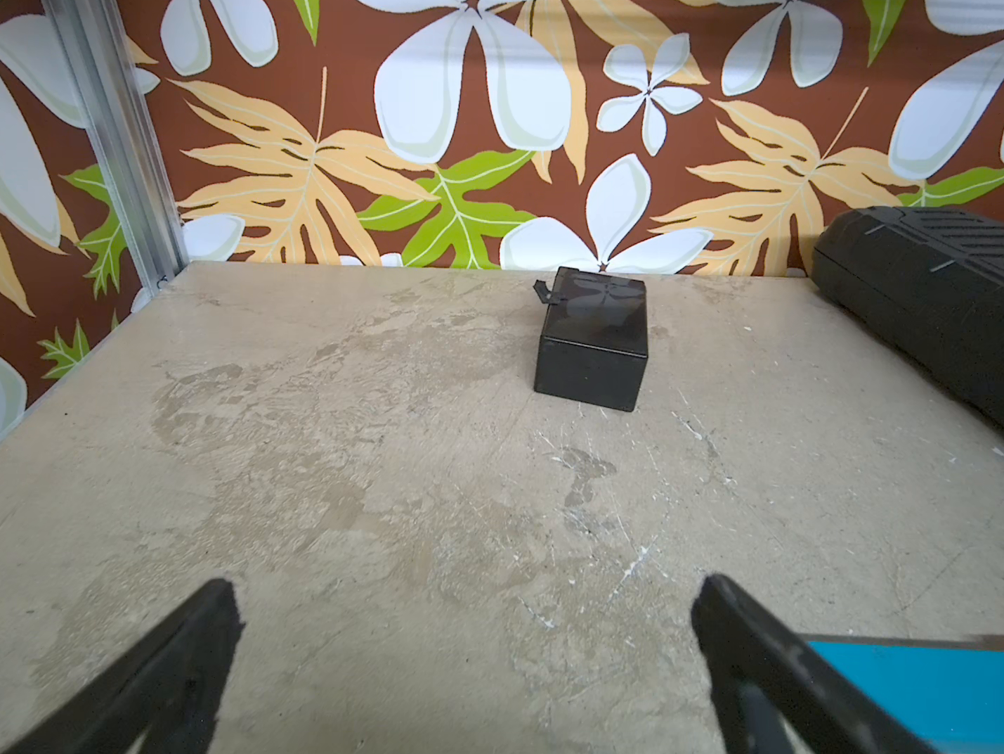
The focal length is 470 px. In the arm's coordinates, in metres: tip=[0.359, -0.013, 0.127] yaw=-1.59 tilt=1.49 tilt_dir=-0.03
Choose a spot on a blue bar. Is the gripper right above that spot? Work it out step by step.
Blue bar: pixel (943, 698)
Going straight down, the gripper lands: below the picture
Error right in the picture ≈ 0.181 m
Error up in the picture ≈ 0.029 m
Picture right, in the arm's axes = (cos(yaw), sin(yaw)) = (cos(-1.59), sin(-1.59)) = (-0.019, -1.000)
Picture up, in the arm's axes = (-sin(yaw), cos(yaw)) = (1.000, -0.019)
Move = error right × picture right + error up × picture up = 0.181 × (-0.019, -1.000) + 0.029 × (1.000, -0.019) = (0.026, -0.182) m
Goal = tip + move = (0.359, -0.013) + (0.026, -0.182) = (0.385, -0.195) m
Distance to move = √(0.026² + (-0.182)²) = 0.184 m
Lined up (within 0.02 m)? 0.184 ≥ 0.02, so no
